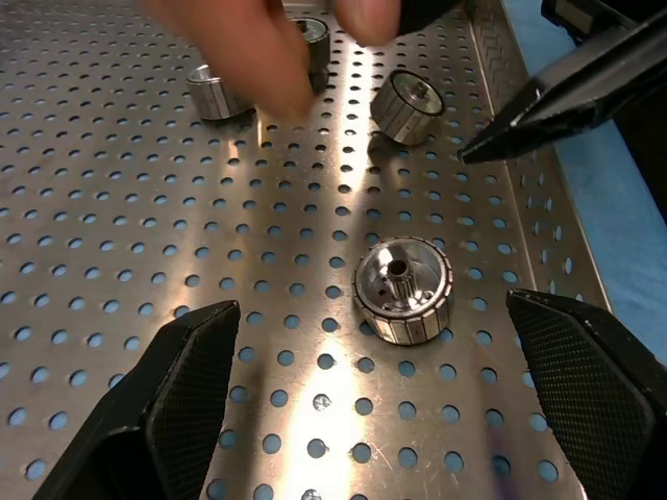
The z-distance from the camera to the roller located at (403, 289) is 14.9 cm.
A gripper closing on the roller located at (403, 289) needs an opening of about 3.5 cm.
